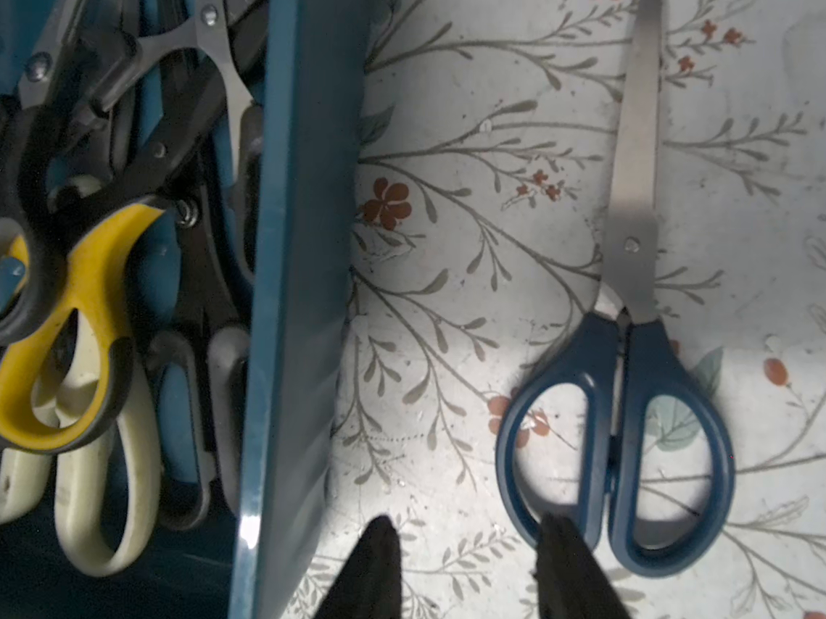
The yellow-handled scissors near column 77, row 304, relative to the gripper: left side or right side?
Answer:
left
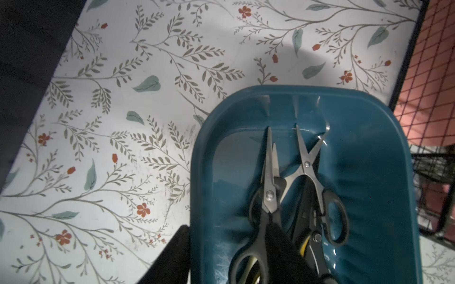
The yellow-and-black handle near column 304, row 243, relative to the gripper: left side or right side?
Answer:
right
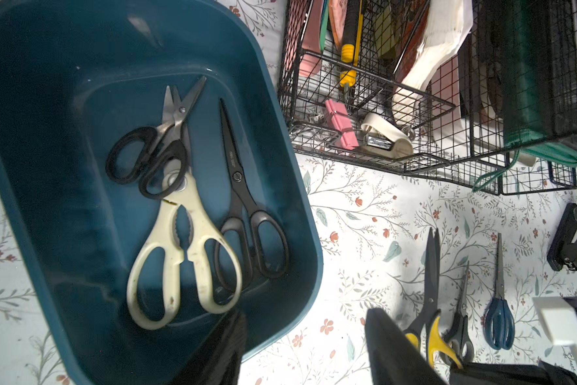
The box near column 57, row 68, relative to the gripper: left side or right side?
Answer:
left
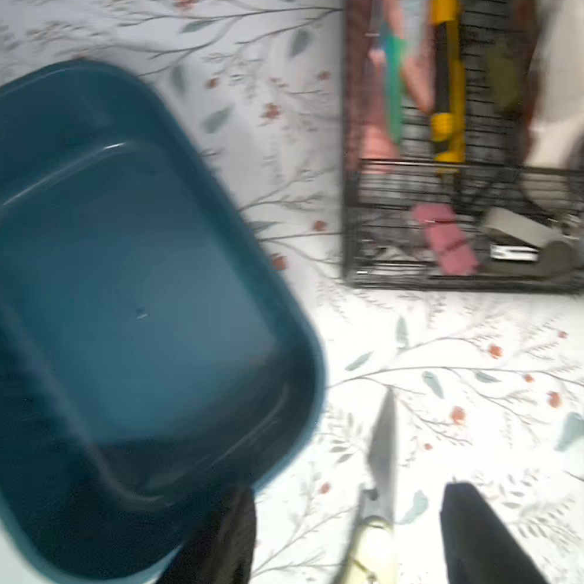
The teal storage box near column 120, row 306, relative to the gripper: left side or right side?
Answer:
left
